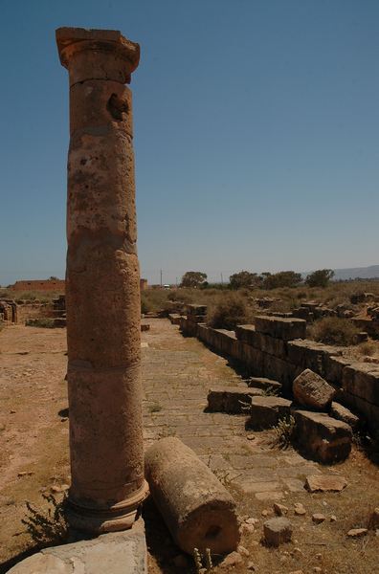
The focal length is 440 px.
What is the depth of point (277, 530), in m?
4.031
